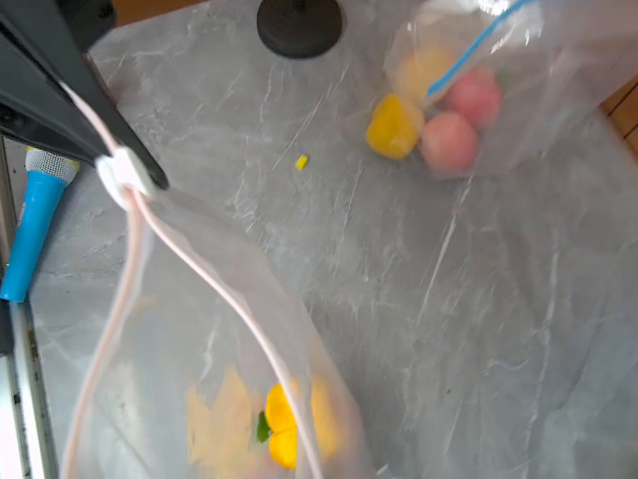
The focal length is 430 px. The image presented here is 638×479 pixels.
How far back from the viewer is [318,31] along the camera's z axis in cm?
58.3

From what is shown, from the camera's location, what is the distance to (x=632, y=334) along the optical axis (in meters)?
0.45

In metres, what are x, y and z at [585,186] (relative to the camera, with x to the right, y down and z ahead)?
(0.319, -0.058, 0.515)

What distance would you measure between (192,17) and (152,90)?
123mm

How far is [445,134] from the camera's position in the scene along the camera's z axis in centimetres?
47.6

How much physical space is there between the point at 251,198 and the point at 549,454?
1.315ft

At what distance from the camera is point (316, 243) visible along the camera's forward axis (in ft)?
1.59

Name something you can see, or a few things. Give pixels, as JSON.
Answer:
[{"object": "zip-top bag", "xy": [229, 435]}]

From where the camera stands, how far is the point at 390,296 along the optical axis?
460 millimetres

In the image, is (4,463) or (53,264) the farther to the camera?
(53,264)

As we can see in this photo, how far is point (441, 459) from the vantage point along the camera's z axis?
15.59 inches

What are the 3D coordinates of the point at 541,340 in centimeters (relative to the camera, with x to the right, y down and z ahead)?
(23.6, 10.0, 44.3)

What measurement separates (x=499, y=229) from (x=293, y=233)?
0.775ft

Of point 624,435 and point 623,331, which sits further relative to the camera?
point 623,331

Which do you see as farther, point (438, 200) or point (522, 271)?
point (438, 200)

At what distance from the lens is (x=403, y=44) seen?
1.336 feet

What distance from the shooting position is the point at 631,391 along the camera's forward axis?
16.62 inches

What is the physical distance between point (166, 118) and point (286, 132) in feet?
0.49
